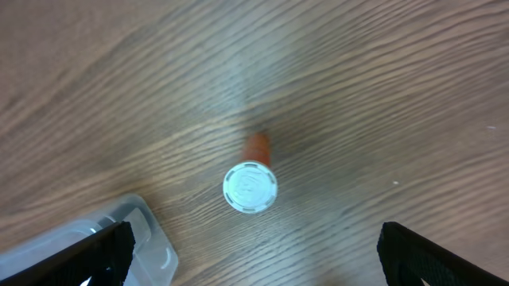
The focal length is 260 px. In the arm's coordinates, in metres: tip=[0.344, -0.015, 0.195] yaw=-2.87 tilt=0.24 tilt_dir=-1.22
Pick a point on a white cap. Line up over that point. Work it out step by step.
White cap: at (250, 183)
Going straight down, the gripper lands at: (254, 176)
Error right in the picture ≈ -0.002 m
Error up in the picture ≈ -0.004 m
Picture right, in the arm's axes = (cos(yaw), sin(yaw)) = (cos(-2.87), sin(-2.87)) = (-0.963, -0.268)
Picture up, in the arm's axes = (-sin(yaw), cos(yaw)) = (0.268, -0.963)
Move = error right × picture right + error up × picture up = -0.002 × (-0.963, -0.268) + (-0.004) × (0.268, -0.963) = (0.001, 0.004) m
New position = tip + move = (0.344, -0.015) + (0.001, 0.004) = (0.345, -0.011) m
Length of the move = √(0.001² + 0.004²) = 0.004 m
Already lined up (within 0.02 m)? 0.004 < 0.02, so yes
